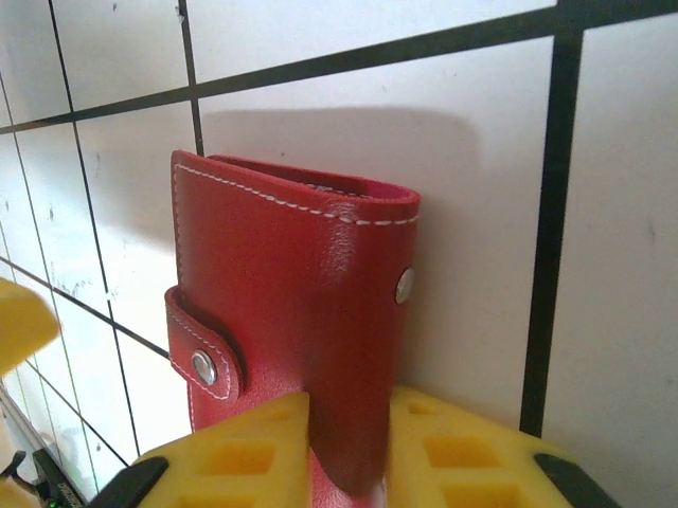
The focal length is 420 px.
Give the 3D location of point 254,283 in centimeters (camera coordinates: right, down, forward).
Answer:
(-1.8, 0.5, 9.2)

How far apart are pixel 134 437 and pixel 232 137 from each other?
19.8cm

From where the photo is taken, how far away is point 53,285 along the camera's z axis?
269 mm

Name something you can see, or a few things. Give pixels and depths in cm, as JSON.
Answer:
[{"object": "card holder", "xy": [297, 307], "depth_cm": 8.3}]

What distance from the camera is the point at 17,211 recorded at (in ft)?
0.939

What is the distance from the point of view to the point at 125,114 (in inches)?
5.99

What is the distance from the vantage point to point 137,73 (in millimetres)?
140

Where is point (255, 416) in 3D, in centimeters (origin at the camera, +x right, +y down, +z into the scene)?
(-1.5, 2.9, 7.7)

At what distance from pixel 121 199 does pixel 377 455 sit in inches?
5.69

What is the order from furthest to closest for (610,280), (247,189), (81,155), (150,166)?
(81,155) → (150,166) → (247,189) → (610,280)

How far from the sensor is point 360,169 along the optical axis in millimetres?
89

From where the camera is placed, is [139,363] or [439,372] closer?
[439,372]

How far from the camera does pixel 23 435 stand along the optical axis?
18.85 inches

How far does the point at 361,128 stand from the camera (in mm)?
87

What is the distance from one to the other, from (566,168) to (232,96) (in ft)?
0.276

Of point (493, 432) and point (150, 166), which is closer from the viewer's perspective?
point (493, 432)

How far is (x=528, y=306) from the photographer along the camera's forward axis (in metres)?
0.072
